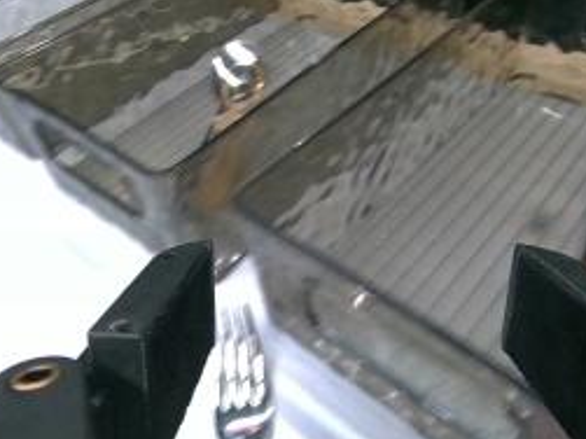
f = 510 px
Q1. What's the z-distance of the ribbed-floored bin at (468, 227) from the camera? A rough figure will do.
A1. The image puts the ribbed-floored bin at (468, 227) at a depth of 260 millimeters.

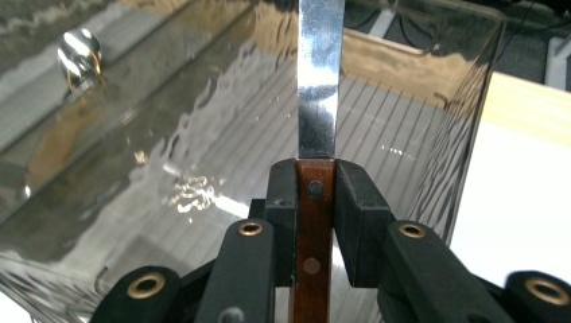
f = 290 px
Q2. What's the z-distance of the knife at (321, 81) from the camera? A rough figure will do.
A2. The image puts the knife at (321, 81) at a depth of 88 millimeters.

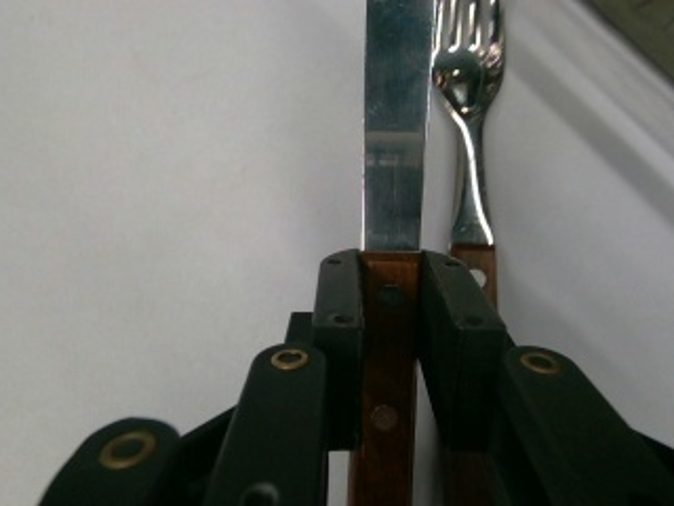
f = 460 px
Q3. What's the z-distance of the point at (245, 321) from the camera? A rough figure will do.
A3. The image puts the point at (245, 321) at a depth of 141 millimeters.

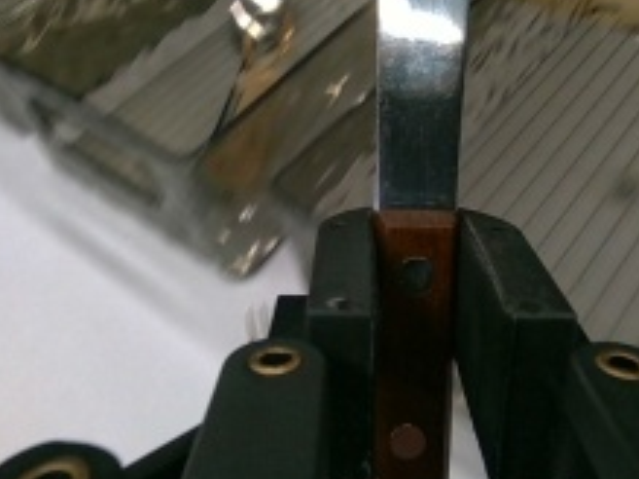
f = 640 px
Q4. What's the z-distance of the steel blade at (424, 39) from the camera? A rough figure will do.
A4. The image puts the steel blade at (424, 39) at a depth of 86 millimeters.

